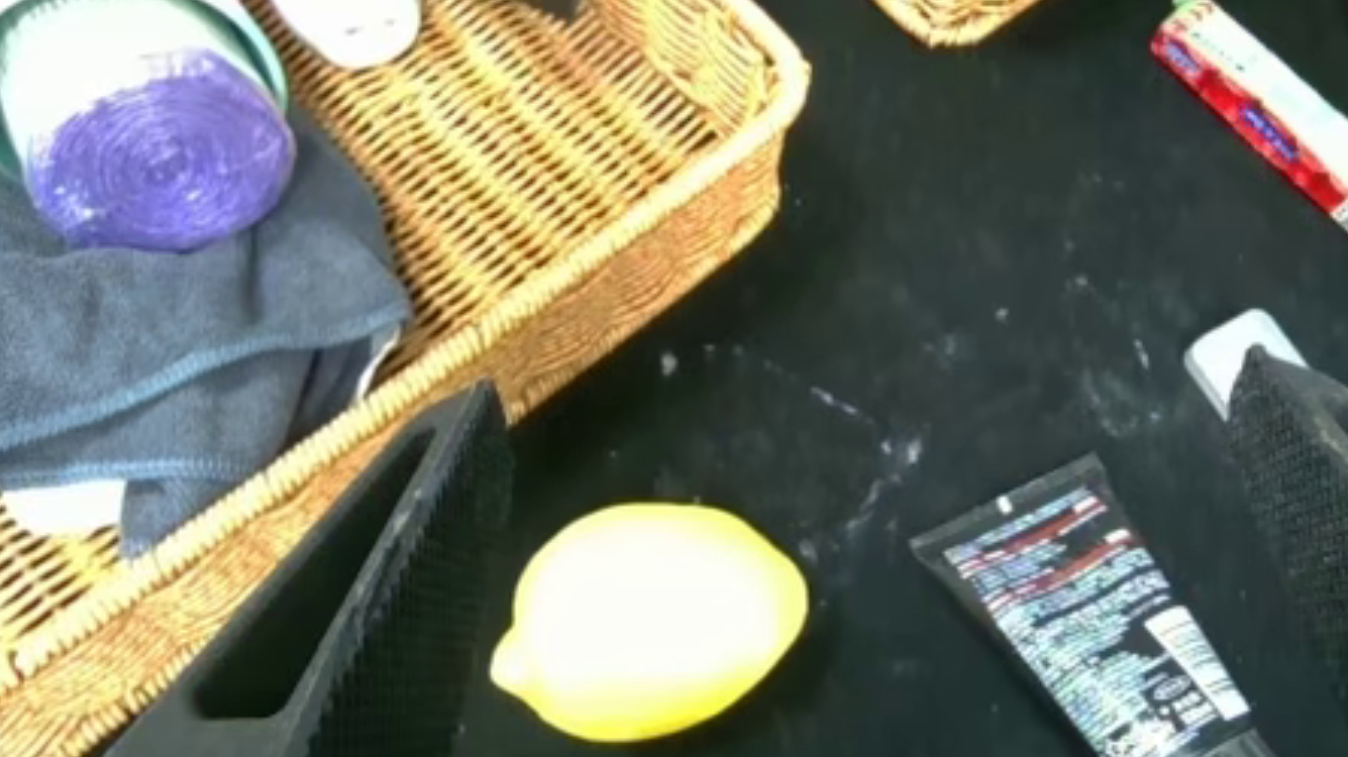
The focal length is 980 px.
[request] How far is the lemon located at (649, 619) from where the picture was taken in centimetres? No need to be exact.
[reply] ~26cm
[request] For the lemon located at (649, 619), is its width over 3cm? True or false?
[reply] True
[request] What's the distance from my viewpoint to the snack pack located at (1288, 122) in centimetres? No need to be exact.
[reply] ~39cm
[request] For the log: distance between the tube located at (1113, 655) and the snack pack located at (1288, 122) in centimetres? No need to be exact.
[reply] ~24cm
